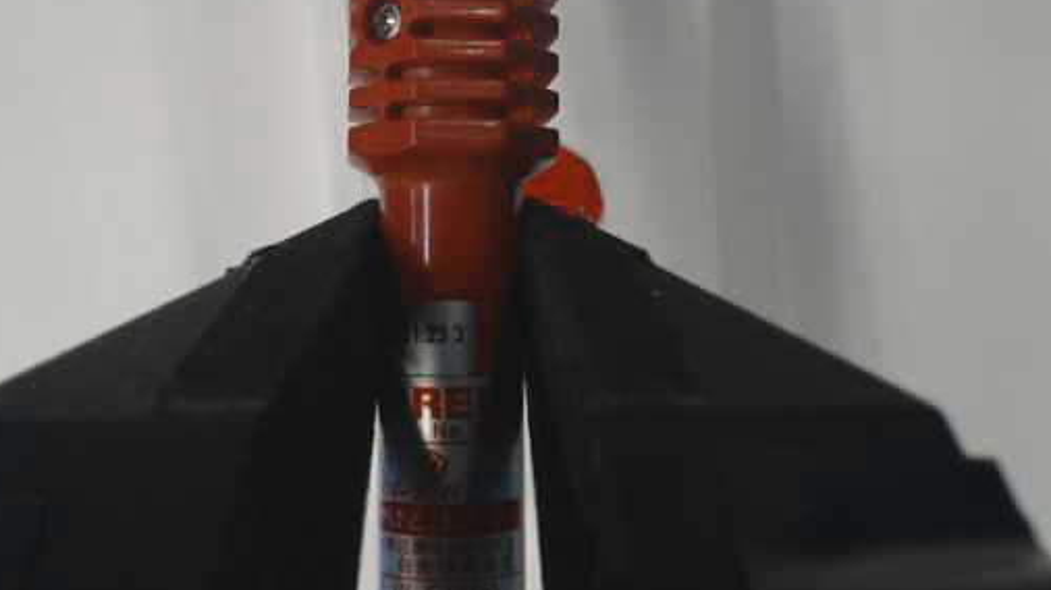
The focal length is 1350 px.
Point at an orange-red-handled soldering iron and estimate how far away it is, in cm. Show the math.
Position in the image: (451, 90)
Edge pixels: (352, 156), (551, 156)
Apparent size = 551 - 352 = 199 px
Physical size ~ 2.2 cm
Depth = focal length * physical size / apparent size = 1350 * 2.2 / 199 = 14.9 cm
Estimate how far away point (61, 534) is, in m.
0.072
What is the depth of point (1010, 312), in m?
0.226
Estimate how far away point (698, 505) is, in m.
0.074
